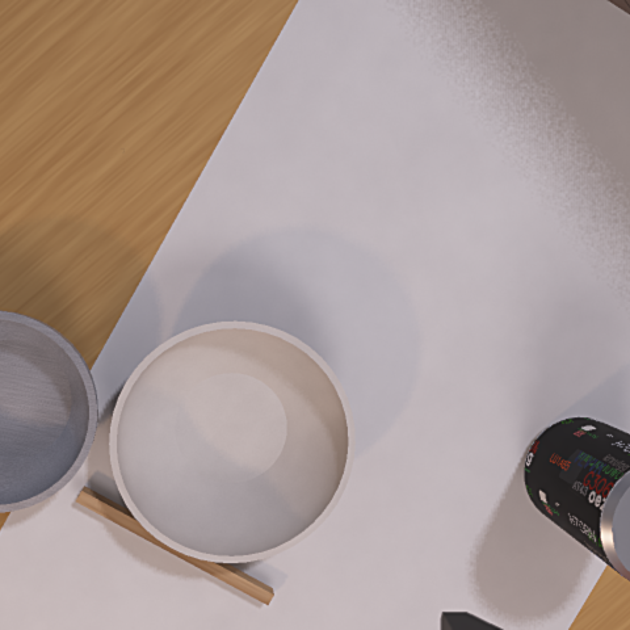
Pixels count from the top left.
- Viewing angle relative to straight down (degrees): 9 degrees
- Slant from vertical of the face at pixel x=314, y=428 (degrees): 50 degrees
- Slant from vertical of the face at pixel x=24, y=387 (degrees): 90 degrees
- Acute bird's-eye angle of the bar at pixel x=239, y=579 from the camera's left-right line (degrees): 31 degrees
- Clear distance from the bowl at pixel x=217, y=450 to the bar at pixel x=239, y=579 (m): 0.021 meters
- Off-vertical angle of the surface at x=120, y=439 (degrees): 22 degrees
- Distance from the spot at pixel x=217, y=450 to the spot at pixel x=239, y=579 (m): 0.086 meters
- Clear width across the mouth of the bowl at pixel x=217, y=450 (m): 0.139 meters
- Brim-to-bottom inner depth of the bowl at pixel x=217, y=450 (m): 0.040 meters
